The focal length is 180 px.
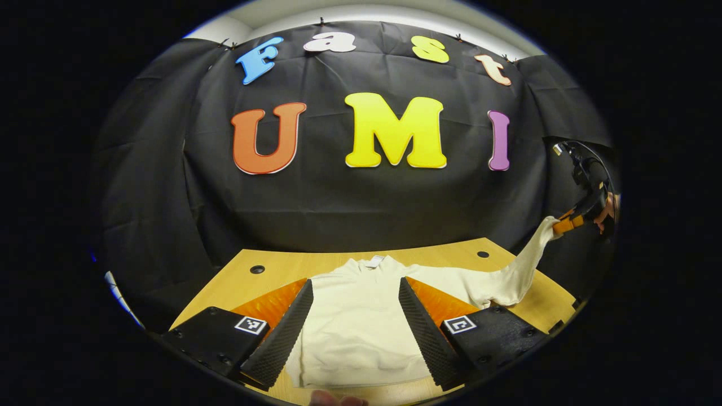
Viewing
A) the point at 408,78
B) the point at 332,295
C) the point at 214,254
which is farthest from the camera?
the point at 214,254

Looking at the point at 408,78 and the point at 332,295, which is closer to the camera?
the point at 332,295

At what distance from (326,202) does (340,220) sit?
87mm

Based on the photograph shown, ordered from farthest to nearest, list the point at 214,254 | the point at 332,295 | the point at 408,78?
the point at 214,254 > the point at 408,78 > the point at 332,295

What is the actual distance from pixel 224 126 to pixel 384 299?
88.0 cm

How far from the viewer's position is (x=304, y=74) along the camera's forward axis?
0.502 m

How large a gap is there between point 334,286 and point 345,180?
0.374 meters

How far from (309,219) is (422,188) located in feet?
1.353

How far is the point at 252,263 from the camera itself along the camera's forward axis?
532 millimetres

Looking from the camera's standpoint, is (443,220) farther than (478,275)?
Yes

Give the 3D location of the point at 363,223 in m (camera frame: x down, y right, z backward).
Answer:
(0.065, 0.014, -0.625)

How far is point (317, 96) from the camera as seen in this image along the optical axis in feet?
1.725

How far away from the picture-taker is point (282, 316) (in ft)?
0.266

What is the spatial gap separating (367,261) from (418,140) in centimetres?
50.0

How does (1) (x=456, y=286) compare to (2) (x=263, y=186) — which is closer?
(1) (x=456, y=286)

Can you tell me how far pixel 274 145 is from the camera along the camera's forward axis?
564 millimetres

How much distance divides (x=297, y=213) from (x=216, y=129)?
21.11 inches

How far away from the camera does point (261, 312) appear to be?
7.9 cm

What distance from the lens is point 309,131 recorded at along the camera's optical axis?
0.555 m

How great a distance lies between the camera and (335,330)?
27.1cm

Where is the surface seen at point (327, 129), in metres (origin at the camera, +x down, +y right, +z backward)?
(-0.294, -0.108, -0.551)

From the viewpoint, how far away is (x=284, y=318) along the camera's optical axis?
3.06 inches

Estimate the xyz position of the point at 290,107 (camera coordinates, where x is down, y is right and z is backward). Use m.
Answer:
(-0.413, -0.254, -0.533)
